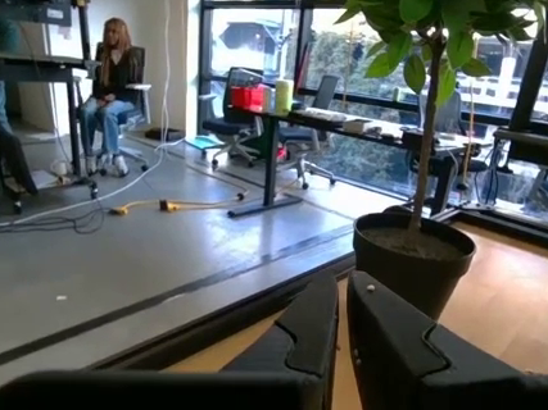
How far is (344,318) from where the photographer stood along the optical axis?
0.388m

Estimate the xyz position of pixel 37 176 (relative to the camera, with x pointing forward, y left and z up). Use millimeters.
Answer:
(2602, 1425, 173)

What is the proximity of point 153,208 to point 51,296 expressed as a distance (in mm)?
919

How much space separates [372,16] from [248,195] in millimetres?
2374

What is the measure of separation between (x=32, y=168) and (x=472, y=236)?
2710mm

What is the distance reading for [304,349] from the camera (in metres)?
0.063

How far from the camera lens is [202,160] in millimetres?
3382

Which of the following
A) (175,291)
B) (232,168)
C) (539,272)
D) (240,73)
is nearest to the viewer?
(539,272)

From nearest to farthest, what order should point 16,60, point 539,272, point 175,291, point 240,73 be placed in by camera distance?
point 539,272 → point 175,291 → point 16,60 → point 240,73

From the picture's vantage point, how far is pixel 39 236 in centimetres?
192.0

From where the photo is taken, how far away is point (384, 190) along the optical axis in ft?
9.584

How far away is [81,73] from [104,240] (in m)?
0.962

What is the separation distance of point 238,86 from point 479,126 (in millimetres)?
1503

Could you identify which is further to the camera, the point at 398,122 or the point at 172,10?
the point at 172,10

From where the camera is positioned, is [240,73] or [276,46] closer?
[240,73]

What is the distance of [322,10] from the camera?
9.688 ft

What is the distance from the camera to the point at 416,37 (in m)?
0.331

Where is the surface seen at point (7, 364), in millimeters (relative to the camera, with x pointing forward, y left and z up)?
(1166, 733, -441)

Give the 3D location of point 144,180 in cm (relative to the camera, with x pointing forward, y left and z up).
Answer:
(280.4, 84.9, 16.3)

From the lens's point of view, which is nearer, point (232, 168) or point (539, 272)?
point (539, 272)

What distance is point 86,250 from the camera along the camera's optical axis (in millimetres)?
1826

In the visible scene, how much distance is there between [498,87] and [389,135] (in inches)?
51.81

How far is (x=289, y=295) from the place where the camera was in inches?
16.13
